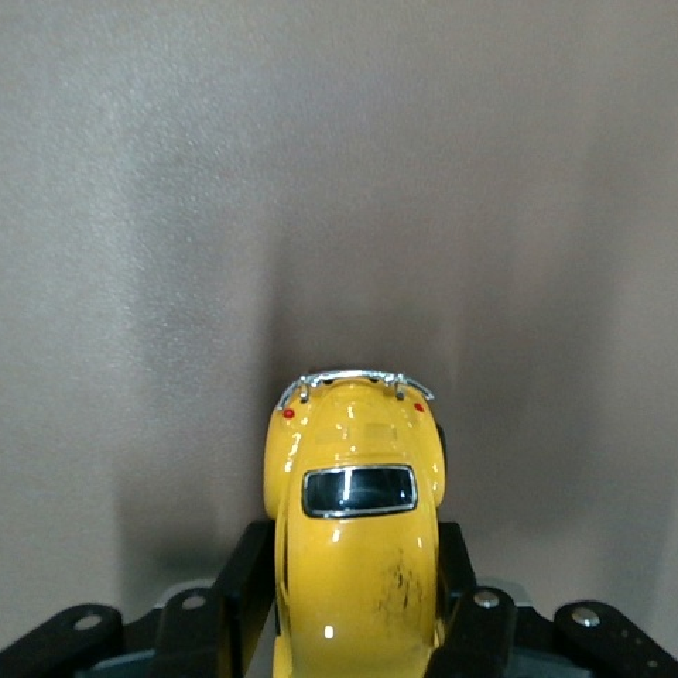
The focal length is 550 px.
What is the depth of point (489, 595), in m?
0.116
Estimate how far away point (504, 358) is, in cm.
15.8
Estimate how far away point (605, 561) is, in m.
0.176
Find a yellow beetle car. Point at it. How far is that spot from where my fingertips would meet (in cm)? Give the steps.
Where the fingertips would meet: at (352, 552), depth ≈ 16.4 cm
Yellow beetle car: at (352, 455), depth ≈ 12.9 cm
Ahead = object depth − fingertip depth = 12.9 − 16.4 = -3.5 cm
Right of the fingertips ≈ 0.2 cm
Down from the fingertips ≈ -3.6 cm
Distance = √(ahead² + right² + down²) = √((-3.5)² + 0.2² + (-3.6)²) = 5.0 cm
